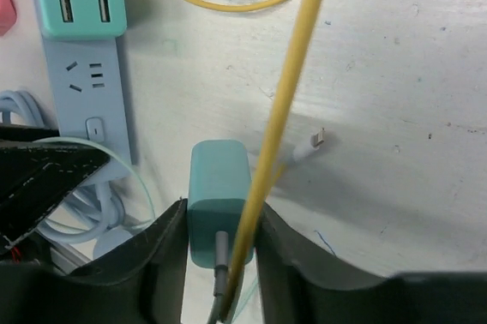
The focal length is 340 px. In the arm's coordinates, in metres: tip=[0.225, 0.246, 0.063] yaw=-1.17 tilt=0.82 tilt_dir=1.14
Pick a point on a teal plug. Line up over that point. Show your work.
Teal plug: pixel (218, 184)
Spot straight below the gripper: (221, 208)
Error right in the picture: about 0.006 m
Error up in the picture: about 0.016 m
Picture right, in the arm's axes = (cos(yaw), sin(yaw)) = (cos(-1.17), sin(-1.17)) = (0.390, -0.921)
Picture up, in the arm's axes = (-sin(yaw), cos(yaw)) = (0.921, 0.390)
Move = error right * picture right + error up * picture up = 0.006 * (0.390, -0.921) + 0.016 * (0.921, 0.390) = (0.017, 0.001) m
Goal = tip + move = (0.225, 0.246) + (0.017, 0.001) = (0.242, 0.247) m
Length of the move = sqrt(0.017^2 + 0.001^2) = 0.017 m
Already lined up (within 0.02 m)? 0.017 < 0.02, so yes
